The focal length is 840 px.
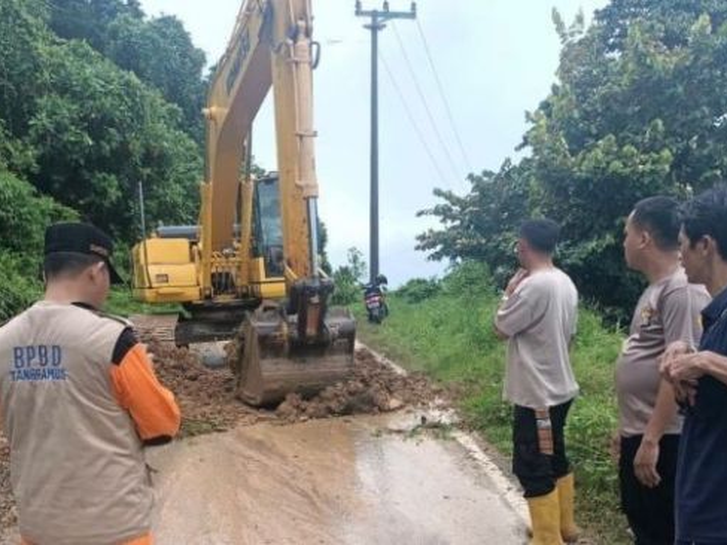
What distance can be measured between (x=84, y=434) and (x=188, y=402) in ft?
18.3

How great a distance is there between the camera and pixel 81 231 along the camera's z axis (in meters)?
2.57

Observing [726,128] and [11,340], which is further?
[726,128]

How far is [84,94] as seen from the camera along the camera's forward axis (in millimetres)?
18990

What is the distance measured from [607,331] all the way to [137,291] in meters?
6.40

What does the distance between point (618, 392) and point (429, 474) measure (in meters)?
2.66

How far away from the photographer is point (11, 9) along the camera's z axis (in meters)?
16.7

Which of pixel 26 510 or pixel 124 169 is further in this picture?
pixel 124 169

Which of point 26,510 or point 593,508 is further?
point 593,508

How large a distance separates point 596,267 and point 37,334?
10775 mm

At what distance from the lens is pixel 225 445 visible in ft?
21.8

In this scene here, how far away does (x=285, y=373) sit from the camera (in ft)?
25.0

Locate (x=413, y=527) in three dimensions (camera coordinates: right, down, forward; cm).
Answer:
(30, 152, 497)

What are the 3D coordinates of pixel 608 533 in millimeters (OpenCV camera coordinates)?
(1386, 1479, 4737)

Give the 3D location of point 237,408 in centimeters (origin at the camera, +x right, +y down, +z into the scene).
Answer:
(-117, 126, 776)

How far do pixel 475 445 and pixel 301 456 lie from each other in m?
1.40

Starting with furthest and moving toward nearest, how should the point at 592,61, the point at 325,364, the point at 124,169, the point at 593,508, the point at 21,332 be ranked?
the point at 124,169 > the point at 592,61 > the point at 325,364 > the point at 593,508 > the point at 21,332

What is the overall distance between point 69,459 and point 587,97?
40.6 ft

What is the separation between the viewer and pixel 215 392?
8.47 metres

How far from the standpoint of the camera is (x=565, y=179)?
1226 centimetres

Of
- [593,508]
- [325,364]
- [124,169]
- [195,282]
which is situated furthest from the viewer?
[124,169]

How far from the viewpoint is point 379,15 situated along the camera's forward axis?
2130 cm

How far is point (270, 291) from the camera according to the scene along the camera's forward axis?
419 inches
